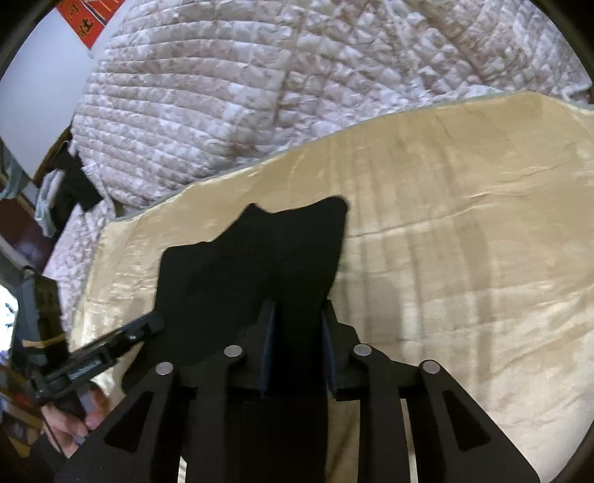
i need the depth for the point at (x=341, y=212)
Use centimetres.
Depth: 18.1 cm.

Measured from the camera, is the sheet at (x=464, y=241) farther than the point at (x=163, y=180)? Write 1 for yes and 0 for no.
0

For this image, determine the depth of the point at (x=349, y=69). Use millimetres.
About 245 mm.

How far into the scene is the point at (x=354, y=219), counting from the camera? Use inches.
I'd estimate 7.0 in.

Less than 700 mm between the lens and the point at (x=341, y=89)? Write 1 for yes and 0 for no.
1

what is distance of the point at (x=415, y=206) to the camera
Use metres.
Close to 0.153 m.

